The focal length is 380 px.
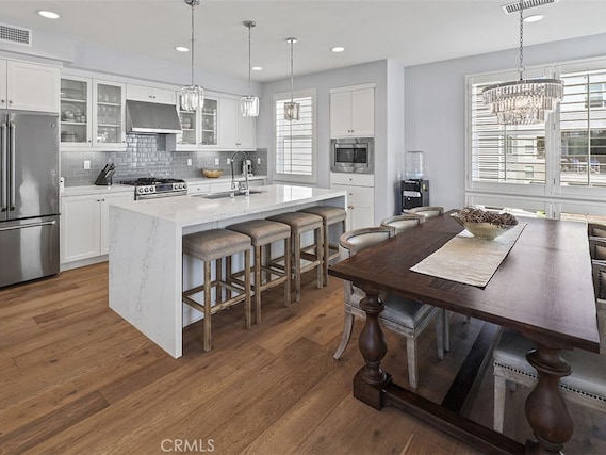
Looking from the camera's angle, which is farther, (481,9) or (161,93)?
(161,93)

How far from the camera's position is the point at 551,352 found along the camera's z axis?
1.48 m

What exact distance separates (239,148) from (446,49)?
3559mm

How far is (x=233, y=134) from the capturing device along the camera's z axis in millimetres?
6501

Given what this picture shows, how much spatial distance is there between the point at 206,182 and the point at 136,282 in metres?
3.03

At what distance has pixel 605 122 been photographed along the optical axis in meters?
4.16

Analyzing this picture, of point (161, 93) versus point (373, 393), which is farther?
point (161, 93)

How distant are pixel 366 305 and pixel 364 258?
0.90ft

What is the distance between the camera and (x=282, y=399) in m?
2.15

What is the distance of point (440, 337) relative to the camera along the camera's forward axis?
2.57 m

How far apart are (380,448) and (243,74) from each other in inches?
221

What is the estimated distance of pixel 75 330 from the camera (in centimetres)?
291

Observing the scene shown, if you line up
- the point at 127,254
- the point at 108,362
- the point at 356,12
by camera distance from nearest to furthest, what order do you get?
the point at 108,362
the point at 127,254
the point at 356,12

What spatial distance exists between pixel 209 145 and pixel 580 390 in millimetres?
5660

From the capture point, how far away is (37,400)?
6.87ft

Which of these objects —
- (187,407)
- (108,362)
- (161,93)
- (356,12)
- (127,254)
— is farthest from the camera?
(161,93)

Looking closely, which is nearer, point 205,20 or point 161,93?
point 205,20

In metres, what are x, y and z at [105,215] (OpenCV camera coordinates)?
(-2.41, -0.14, 4.59)

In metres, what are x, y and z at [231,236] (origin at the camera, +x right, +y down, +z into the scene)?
(-0.54, 0.06, 2.86)

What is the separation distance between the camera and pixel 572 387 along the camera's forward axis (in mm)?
1560

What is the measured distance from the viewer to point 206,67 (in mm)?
5592

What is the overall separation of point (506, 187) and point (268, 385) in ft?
13.4

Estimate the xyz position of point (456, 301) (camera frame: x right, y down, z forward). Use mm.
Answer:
(636, 306, 1601)
